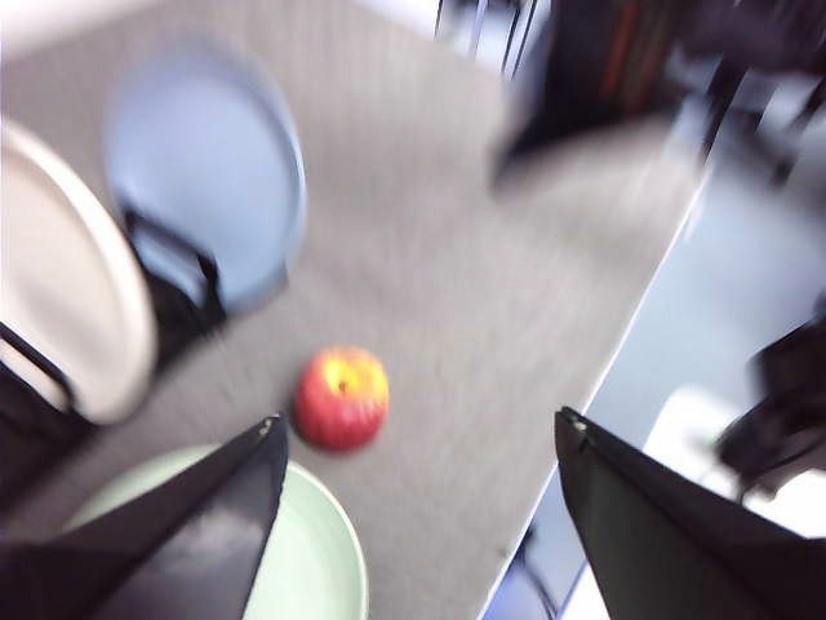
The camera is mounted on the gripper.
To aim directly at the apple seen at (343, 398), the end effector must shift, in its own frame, down.
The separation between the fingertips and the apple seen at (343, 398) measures 0.30 m.
